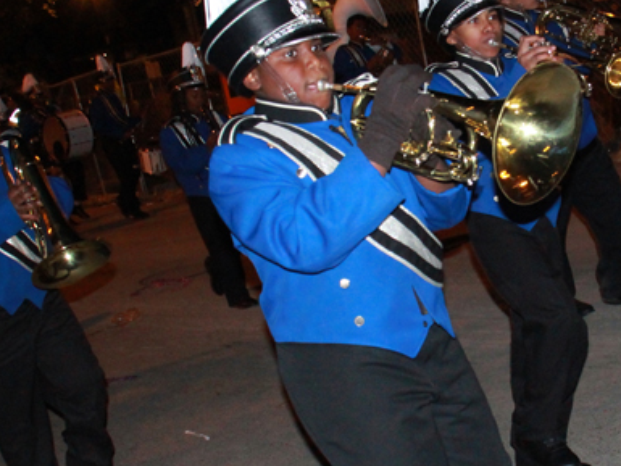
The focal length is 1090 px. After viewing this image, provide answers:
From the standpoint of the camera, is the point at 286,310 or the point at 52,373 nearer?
the point at 286,310

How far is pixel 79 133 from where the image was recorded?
740 inches

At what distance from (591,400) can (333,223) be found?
2994mm

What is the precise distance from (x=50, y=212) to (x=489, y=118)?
2.38 metres

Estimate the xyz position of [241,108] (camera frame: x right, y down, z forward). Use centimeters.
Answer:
(-72, -131, 1168)

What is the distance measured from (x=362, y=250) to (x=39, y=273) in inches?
85.8

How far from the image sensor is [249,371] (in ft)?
24.0

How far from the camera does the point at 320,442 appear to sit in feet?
10.0

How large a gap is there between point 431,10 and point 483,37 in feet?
0.91

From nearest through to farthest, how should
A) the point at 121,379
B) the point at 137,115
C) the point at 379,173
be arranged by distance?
the point at 379,173 < the point at 121,379 < the point at 137,115

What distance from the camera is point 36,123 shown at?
54.6 ft

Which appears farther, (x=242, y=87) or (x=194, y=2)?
(x=194, y=2)

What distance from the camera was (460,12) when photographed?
4.60 metres

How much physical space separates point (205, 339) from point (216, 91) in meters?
2.58

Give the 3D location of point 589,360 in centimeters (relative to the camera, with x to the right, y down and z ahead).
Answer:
(152, 70, 583)

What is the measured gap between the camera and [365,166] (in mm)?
2716

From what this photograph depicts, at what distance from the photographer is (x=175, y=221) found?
15957mm

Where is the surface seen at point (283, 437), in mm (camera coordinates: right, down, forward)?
(-141, 1086, 5822)

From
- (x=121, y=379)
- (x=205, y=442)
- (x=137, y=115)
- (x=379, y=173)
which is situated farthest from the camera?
(x=137, y=115)

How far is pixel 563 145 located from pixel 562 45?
12.9ft

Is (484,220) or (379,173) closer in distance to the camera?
(379,173)

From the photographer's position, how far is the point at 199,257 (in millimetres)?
12353

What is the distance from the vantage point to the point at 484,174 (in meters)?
4.30
